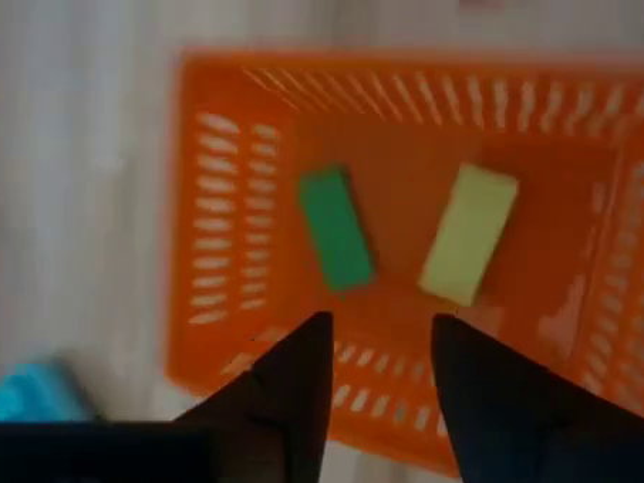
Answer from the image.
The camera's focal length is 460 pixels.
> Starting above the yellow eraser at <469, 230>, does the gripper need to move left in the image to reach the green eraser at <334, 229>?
yes
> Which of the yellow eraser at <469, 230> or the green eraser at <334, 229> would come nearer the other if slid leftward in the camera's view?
the yellow eraser
